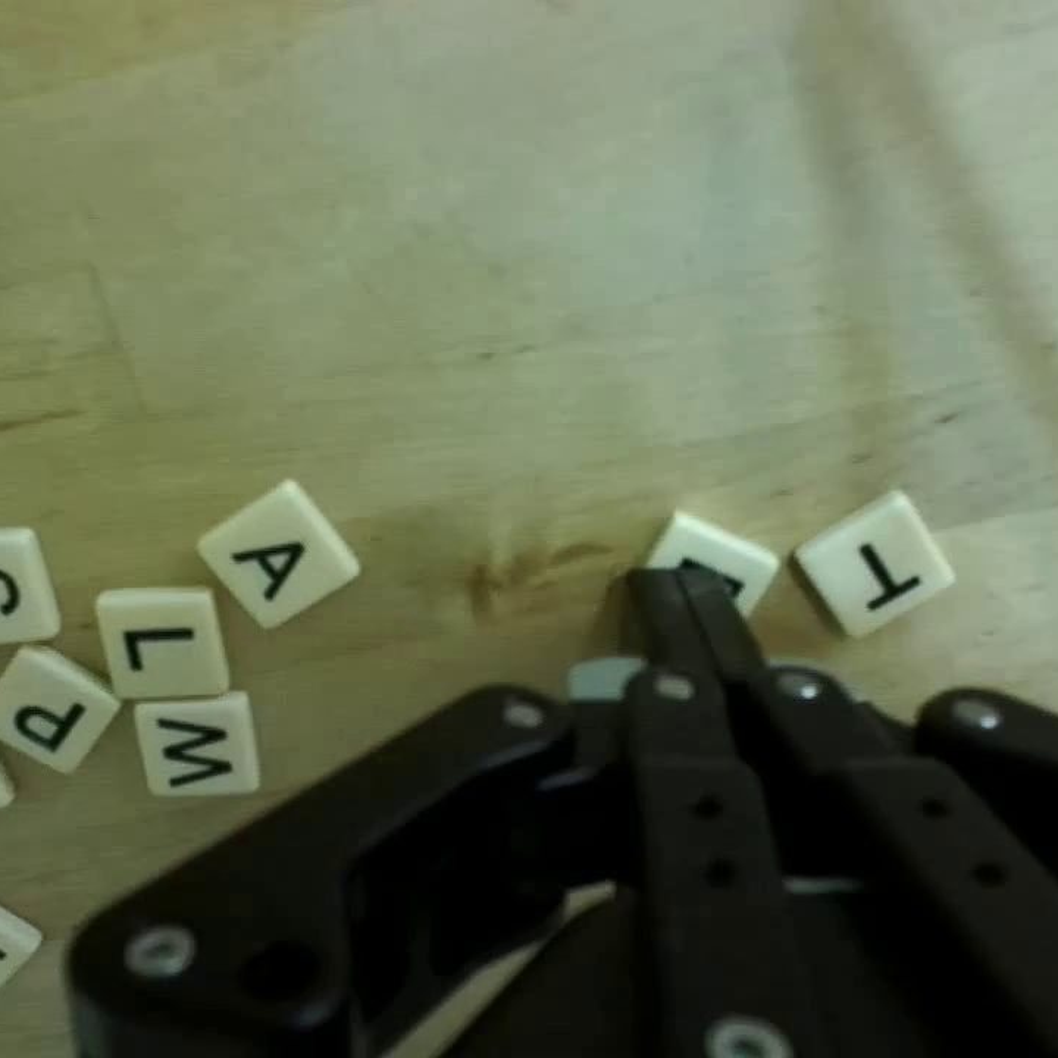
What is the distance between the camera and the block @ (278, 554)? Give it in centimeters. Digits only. 16.8
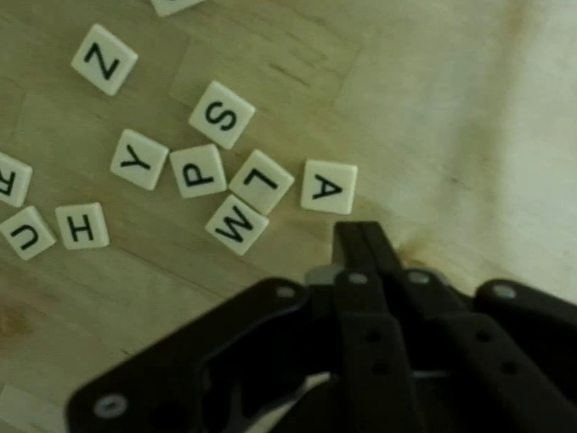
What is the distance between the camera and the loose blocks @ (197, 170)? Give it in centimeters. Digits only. 19.7
